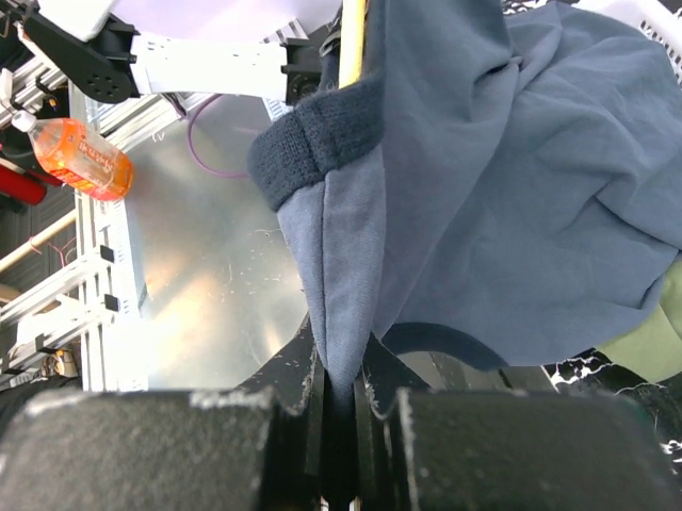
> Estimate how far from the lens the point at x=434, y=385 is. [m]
0.076 meters
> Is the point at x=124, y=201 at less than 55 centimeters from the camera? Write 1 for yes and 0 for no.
0
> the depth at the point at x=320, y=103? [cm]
9.1 centimeters
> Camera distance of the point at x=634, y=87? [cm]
35.3 centimeters
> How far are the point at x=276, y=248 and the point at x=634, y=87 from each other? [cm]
46.9 centimeters
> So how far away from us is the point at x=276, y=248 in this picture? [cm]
63.5 centimeters
